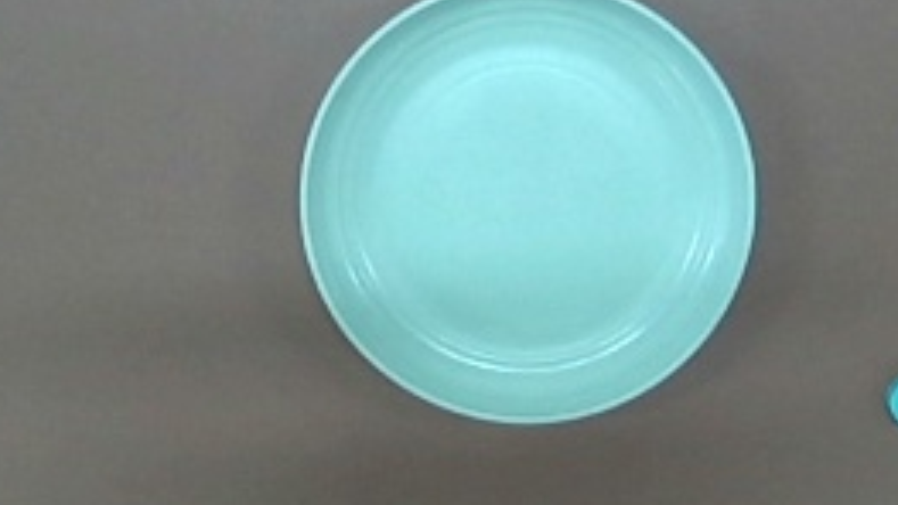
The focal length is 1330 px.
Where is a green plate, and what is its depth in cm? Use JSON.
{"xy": [530, 162], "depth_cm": 59.2}
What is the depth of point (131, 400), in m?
0.613
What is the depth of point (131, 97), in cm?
58.9
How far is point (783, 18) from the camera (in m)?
0.587
